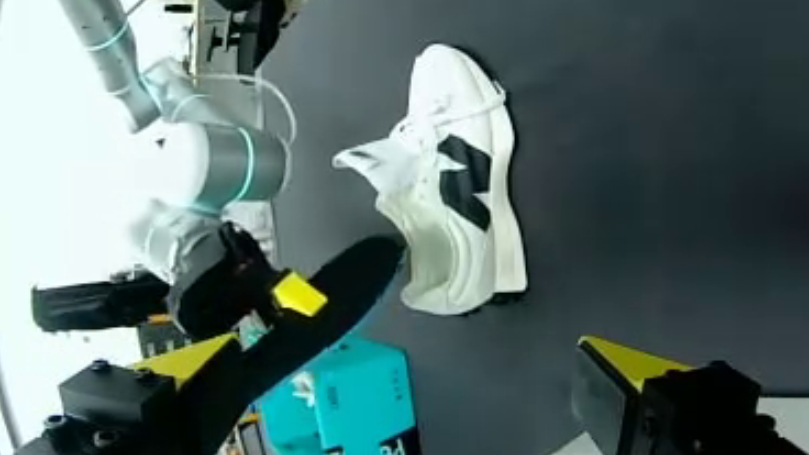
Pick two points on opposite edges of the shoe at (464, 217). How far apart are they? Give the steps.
Physical size ~ 21.7 cm
Endpoints: (409, 109), (503, 293)
Apparent size = sqrt((503 - 409)**2 + (293 - 109)**2) = 207 px
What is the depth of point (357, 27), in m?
0.754
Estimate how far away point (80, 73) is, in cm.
279.3
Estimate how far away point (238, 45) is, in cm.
266.6
